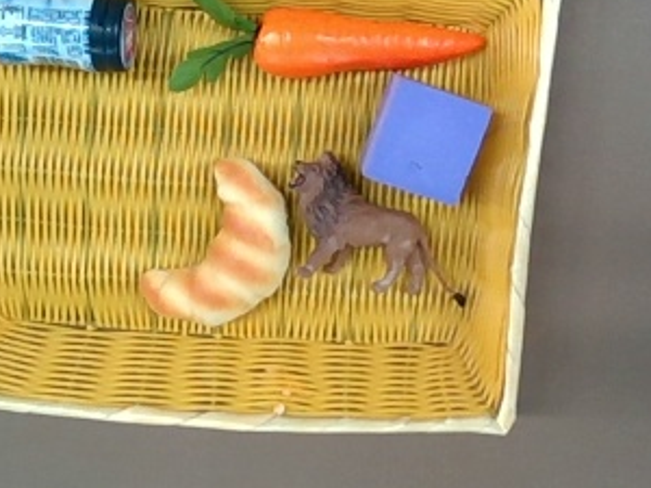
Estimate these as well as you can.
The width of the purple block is 0.06 metres.
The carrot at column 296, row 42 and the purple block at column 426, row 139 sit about 0.10 metres from each other.
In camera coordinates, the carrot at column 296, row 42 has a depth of 0.51 metres.
